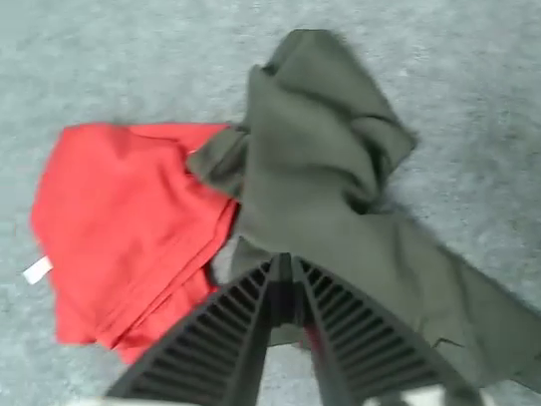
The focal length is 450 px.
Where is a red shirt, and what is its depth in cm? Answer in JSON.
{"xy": [120, 207], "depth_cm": 33.0}
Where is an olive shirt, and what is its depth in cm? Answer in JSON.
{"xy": [330, 179], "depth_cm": 27.9}
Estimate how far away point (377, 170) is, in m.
0.317
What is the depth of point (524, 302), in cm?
29.1
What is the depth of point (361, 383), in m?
0.082
